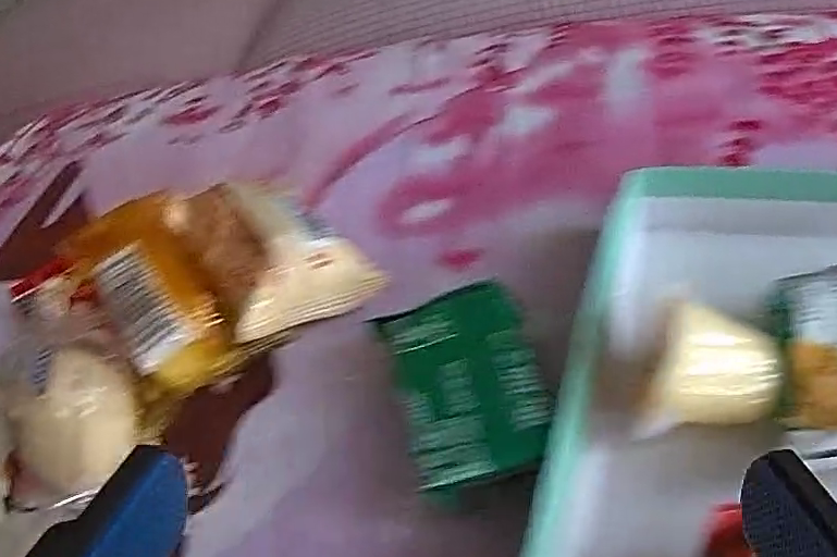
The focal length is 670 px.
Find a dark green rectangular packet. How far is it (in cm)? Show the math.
Position in the image: (467, 373)
Edge pixels: (406, 413), (537, 366)
Size in pixels = sqrt((537 - 406)^2 + (413 - 366)^2) = 139 px
Actual size ≈ 4.2 cm
Distance = focal length * actual size / size in pixels = 670 * 4.2 / 139 = 20.2 cm
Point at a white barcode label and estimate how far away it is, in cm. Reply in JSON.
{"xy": [147, 320], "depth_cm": 22.8}
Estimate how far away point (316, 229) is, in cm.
25.5
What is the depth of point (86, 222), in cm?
35.1
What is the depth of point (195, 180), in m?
0.354
